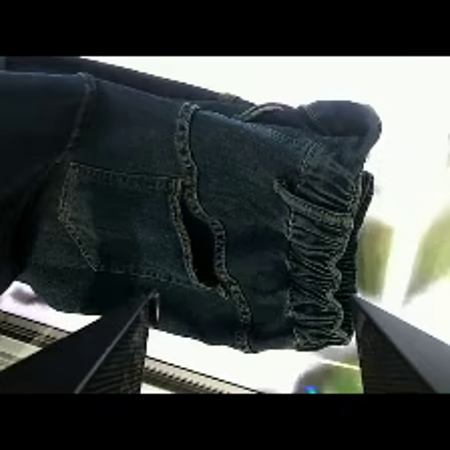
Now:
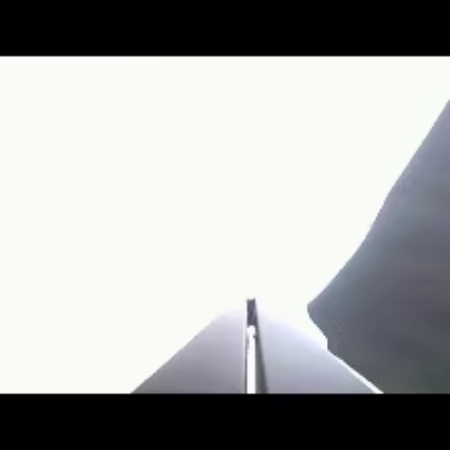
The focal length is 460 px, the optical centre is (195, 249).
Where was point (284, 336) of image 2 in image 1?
on the gripper
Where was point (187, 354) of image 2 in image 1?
on the gripper
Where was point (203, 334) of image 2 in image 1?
on the gripper
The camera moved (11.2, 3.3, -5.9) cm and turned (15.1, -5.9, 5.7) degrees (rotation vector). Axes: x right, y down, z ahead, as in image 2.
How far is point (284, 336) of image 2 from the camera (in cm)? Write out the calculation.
Same point in image 1: it moves with the camera, so can't triangulate
Depth ≈ 12.3 cm
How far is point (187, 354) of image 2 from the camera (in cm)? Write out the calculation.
Same point in image 1: it moves with the camera, so can't triangulate
Depth ≈ 11.5 cm
